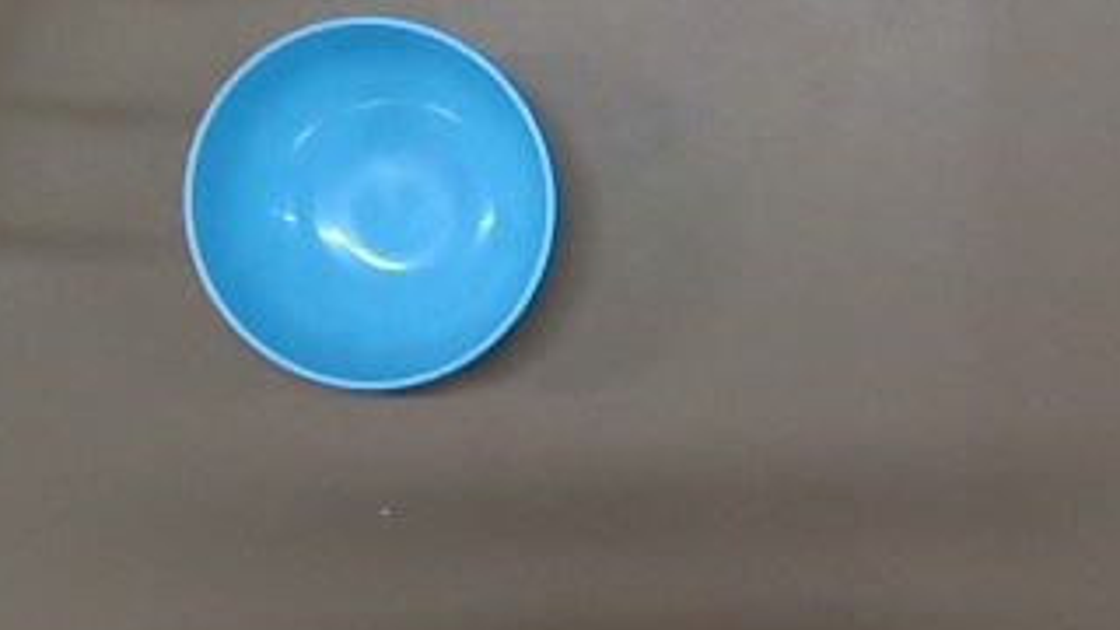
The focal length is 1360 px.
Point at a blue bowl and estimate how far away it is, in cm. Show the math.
Pixel: (372, 208)
Edges: (183, 204), (558, 204)
Apparent span = 558 - 183 = 375 px
Actual span ≈ 13.7 cm
Depth = focal length × actual span / apparent span = 1360 × 13.7 / 375 = 49.7 cm
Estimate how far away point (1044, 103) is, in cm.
54.0
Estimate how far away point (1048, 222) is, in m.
0.54
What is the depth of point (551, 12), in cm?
53.8
